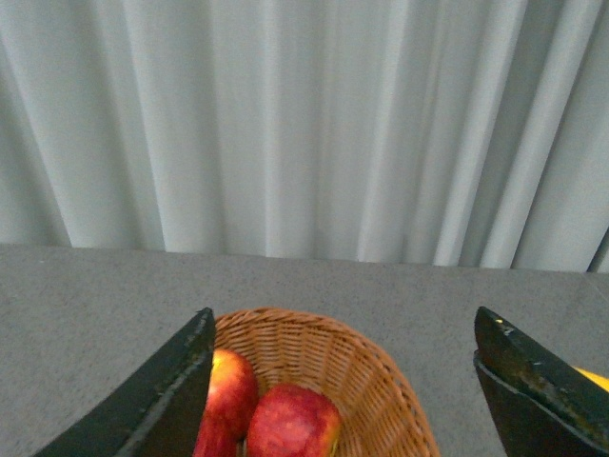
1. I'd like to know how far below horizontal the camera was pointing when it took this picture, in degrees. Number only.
29
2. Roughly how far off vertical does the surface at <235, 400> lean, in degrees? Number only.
44
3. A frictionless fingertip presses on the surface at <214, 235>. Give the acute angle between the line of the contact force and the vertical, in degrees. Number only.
89
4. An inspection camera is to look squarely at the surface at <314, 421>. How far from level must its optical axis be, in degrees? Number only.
68
